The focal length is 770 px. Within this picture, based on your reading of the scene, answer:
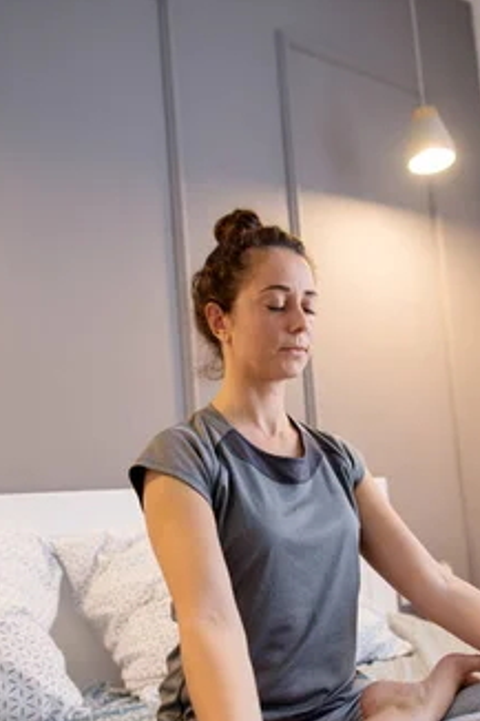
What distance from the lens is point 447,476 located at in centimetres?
299

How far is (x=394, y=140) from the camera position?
3213 mm

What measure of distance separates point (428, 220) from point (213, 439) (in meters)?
2.38

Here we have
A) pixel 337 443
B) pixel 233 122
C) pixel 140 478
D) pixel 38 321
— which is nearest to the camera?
pixel 140 478

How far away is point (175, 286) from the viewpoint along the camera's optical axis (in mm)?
2487

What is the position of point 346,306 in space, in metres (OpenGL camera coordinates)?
(0.40, 0.20, -2.89)

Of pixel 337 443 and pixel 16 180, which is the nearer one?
pixel 337 443

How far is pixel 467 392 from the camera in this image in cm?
315

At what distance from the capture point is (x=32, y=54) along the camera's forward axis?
93.9 inches

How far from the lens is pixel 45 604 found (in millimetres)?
1679

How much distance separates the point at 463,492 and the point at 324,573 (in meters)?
2.09

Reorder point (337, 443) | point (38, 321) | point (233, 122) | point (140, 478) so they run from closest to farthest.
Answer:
point (140, 478), point (337, 443), point (38, 321), point (233, 122)

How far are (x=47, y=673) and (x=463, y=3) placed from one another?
3443mm

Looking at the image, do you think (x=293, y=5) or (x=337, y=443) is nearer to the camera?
(x=337, y=443)

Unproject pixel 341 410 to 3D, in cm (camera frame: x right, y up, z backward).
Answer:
(37, -18, -276)

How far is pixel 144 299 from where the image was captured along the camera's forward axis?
2.42 m

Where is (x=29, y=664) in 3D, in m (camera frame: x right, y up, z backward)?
(-0.40, -0.58, -1.43)

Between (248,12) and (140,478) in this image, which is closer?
(140,478)

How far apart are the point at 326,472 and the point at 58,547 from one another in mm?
925

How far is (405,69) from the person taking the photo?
3328mm

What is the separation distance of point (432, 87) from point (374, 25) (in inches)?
14.0

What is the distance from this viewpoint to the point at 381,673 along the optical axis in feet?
5.35

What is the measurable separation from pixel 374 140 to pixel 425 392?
3.36 feet
